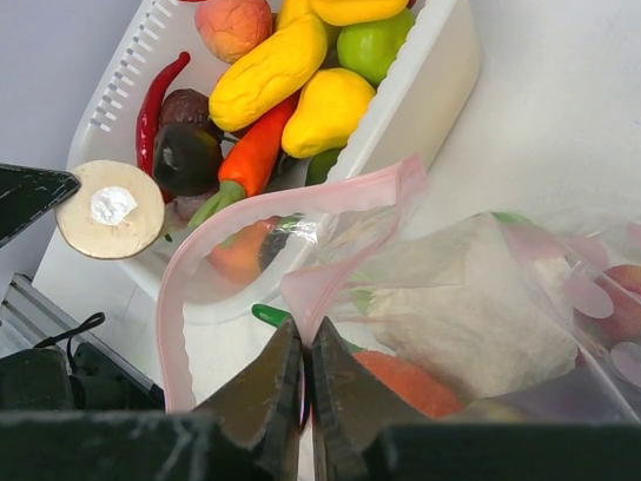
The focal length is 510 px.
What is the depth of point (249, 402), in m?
0.08
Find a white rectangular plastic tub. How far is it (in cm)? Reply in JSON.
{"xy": [395, 131], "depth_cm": 31.6}
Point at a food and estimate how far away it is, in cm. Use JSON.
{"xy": [336, 96], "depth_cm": 41.4}
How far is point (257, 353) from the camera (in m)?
0.49
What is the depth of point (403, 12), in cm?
41.1
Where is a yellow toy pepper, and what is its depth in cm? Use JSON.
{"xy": [273, 71], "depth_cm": 41.3}
